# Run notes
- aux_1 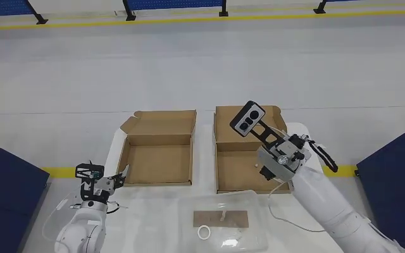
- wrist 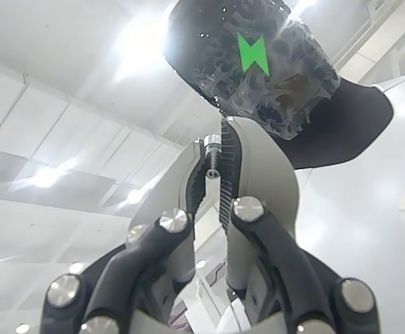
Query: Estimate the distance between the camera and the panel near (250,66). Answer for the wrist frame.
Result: around 32.5 cm
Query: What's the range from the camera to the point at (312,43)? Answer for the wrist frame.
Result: around 32.4 cm
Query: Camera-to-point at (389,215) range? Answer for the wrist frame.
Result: around 23.1 cm
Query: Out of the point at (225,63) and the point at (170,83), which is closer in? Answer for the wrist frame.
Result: the point at (225,63)
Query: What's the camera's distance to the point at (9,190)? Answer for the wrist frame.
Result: around 429.5 cm
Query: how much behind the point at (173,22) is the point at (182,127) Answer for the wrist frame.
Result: around 459.7 cm
